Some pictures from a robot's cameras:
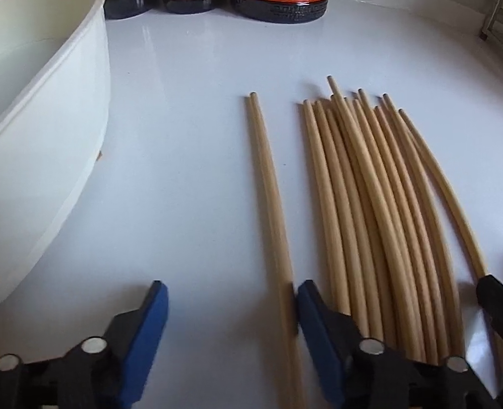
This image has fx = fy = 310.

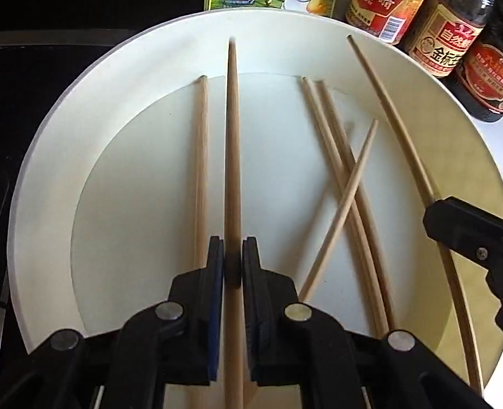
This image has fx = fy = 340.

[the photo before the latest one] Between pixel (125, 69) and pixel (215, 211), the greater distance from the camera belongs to pixel (125, 69).
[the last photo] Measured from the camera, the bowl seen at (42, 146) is 143 millimetres away.
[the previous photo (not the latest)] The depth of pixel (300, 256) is 138 millimetres.
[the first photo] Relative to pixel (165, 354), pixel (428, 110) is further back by 89 millimetres.
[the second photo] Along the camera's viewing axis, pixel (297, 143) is 231 millimetres out.
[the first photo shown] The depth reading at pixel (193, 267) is 132 millimetres.
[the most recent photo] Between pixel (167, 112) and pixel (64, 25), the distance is 166 millimetres.
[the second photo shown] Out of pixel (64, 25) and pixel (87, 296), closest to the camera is pixel (87, 296).
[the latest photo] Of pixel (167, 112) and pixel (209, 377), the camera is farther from pixel (167, 112).
